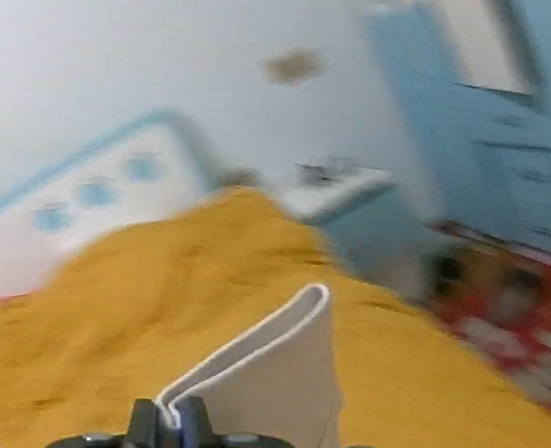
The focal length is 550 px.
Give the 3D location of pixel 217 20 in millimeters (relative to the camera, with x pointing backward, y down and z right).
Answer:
(-1781, -688, -173)

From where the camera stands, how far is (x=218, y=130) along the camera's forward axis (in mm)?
1839

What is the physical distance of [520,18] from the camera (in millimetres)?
1181

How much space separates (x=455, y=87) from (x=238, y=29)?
0.73 metres

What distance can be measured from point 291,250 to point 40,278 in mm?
932

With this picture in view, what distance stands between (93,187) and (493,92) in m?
1.26

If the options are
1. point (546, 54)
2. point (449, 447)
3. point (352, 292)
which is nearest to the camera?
point (449, 447)

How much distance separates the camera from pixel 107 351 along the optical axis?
115.5 centimetres

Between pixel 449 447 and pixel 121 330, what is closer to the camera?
pixel 449 447

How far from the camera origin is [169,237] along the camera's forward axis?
138.9cm

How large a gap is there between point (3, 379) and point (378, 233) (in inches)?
43.98

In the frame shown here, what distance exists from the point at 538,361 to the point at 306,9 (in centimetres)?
135.0

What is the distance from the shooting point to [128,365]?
1060 millimetres

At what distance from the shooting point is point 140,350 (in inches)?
43.56

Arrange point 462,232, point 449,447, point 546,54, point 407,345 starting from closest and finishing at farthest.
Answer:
1. point 449,447
2. point 407,345
3. point 546,54
4. point 462,232

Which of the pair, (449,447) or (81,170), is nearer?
(449,447)

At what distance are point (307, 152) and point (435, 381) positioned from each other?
1338 millimetres

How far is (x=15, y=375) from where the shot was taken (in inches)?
47.48

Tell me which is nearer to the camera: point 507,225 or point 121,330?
point 121,330

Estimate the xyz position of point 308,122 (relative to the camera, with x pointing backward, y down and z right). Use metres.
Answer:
(-1.918, -0.352, 0.121)

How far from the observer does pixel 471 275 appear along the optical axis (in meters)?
1.89

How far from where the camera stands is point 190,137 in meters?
1.82

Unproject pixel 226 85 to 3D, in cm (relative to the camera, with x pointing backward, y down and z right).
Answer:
(-182.5, -46.4, -15.2)
